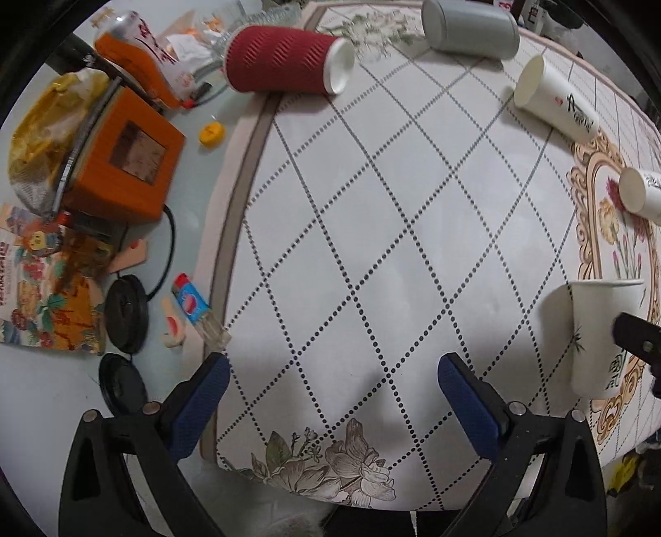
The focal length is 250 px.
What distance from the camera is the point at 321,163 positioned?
19.7cm

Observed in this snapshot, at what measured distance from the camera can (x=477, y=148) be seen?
0.17m

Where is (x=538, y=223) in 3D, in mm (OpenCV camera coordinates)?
(172, -47, 156)

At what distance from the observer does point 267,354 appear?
0.605 ft

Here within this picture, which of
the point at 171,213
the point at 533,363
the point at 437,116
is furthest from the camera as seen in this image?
the point at 171,213

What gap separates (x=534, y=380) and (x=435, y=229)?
5.81 inches

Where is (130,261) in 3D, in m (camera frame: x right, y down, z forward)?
(-0.243, -0.023, 0.234)

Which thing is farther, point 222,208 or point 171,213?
point 171,213

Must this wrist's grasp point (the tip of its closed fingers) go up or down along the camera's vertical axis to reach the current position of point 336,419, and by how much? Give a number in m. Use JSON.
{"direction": "down", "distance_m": 0.068}

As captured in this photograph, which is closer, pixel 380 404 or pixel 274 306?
pixel 380 404

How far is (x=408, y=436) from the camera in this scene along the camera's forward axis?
156 mm

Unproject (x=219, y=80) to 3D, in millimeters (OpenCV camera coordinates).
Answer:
(-161, -286, 252)

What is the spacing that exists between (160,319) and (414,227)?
0.828 ft

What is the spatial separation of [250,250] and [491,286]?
19.0 cm

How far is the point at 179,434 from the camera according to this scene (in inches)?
2.39

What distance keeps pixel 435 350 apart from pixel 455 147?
0.17 meters

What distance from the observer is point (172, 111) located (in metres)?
0.26

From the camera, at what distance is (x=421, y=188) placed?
17.9 cm

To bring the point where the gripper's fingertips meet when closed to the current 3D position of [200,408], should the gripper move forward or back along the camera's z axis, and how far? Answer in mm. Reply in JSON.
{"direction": "back", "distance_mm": 53}

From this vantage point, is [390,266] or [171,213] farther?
[171,213]

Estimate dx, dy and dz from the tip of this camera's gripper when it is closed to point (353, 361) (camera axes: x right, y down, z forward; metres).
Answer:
(0.015, 0.022, 0.042)

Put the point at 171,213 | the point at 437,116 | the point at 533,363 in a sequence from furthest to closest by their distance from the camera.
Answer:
the point at 171,213 → the point at 437,116 → the point at 533,363

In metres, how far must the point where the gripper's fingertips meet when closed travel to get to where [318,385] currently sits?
0.06

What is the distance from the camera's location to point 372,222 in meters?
0.18

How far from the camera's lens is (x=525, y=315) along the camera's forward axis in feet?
0.50

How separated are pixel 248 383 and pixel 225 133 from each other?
0.840 ft

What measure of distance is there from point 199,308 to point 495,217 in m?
0.25
